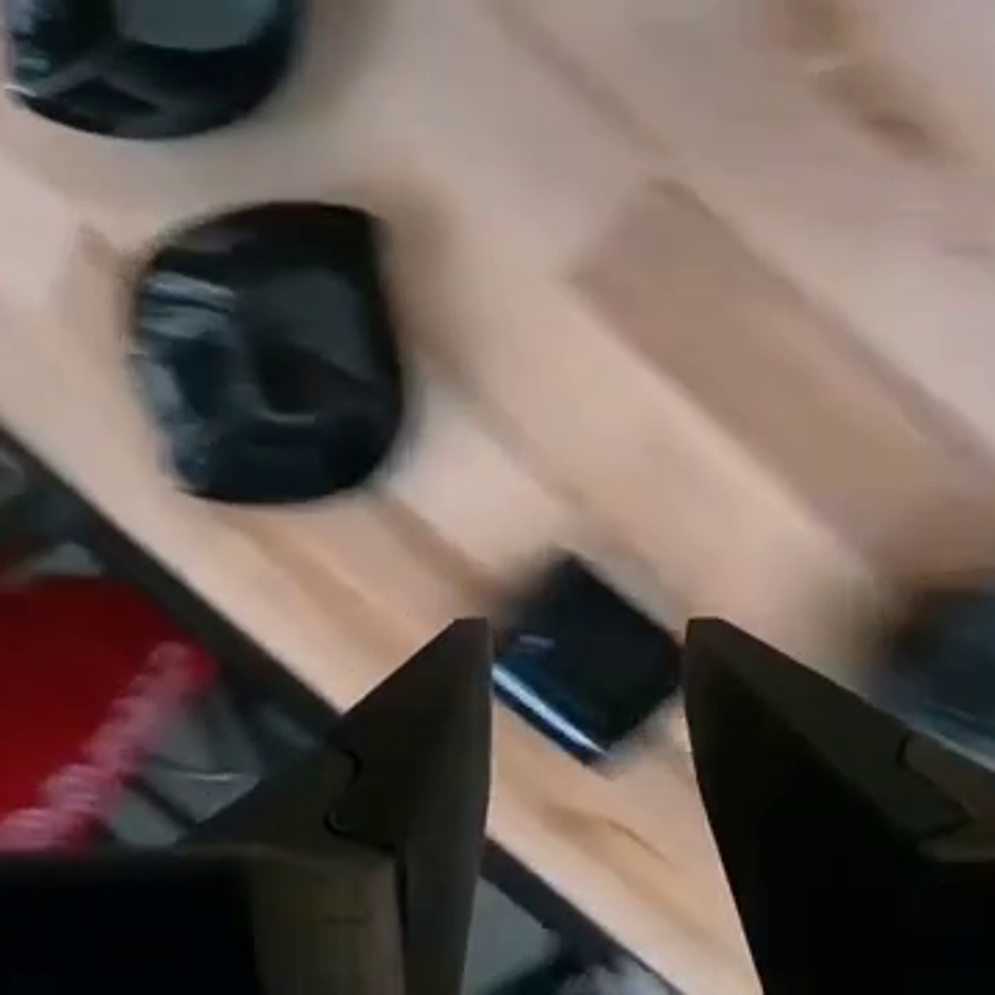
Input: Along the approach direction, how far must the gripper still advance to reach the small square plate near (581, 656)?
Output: 15.1 cm or so.
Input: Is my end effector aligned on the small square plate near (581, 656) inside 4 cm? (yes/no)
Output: no
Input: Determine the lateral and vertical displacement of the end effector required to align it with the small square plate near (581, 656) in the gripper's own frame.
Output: Move the gripper 1.0 cm right and 9.0 cm down.
